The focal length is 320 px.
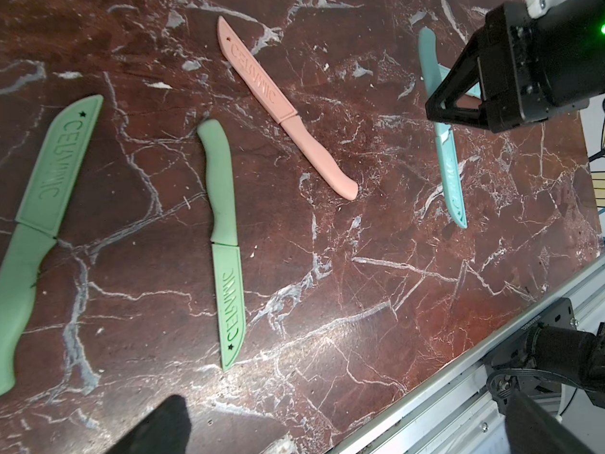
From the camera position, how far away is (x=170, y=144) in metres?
0.245

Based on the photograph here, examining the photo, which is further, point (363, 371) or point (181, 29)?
point (363, 371)

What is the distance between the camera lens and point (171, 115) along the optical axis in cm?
24.7

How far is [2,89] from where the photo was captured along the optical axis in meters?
0.213

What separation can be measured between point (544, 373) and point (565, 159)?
0.323 meters

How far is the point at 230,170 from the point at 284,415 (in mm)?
187

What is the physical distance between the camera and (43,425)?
21.1 centimetres

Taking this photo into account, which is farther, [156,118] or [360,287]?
[360,287]

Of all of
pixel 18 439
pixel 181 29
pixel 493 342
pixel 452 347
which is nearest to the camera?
pixel 18 439

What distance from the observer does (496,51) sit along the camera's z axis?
7.12 inches

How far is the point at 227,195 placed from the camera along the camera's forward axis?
0.249m

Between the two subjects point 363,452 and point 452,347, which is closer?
point 363,452

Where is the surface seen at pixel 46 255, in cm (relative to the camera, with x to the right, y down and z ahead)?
(-15.0, 1.6, 21.6)

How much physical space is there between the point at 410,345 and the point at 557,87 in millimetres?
247

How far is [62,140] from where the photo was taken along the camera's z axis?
0.713 feet

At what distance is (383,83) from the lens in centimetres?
32.8

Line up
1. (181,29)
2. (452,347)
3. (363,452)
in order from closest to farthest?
1. (181,29)
2. (363,452)
3. (452,347)

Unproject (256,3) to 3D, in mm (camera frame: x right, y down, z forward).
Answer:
(-37, -176, 278)

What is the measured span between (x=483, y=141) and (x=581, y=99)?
228mm

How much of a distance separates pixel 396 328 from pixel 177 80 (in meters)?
0.277

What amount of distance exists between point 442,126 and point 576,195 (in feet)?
1.263

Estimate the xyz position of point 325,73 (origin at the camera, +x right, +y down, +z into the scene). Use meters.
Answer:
(0.023, -0.134, 0.301)

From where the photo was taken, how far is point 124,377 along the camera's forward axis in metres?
0.227
